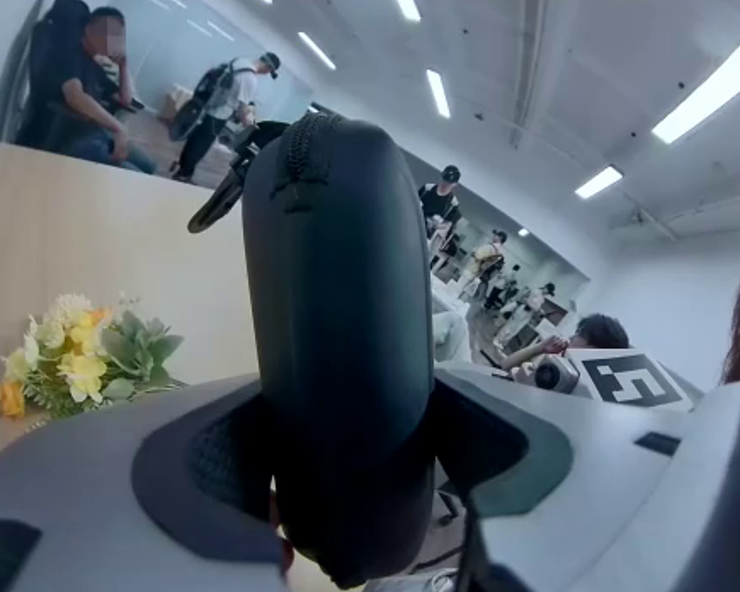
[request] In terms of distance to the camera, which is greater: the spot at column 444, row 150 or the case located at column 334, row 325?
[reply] The spot at column 444, row 150
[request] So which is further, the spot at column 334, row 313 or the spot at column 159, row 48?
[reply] The spot at column 159, row 48
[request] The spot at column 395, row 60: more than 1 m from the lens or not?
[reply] Yes
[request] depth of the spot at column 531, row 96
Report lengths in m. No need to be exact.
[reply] Approximately 2.4 m
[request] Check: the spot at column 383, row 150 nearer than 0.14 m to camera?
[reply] Yes
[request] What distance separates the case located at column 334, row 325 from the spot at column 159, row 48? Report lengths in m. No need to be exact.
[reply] Approximately 5.0 m
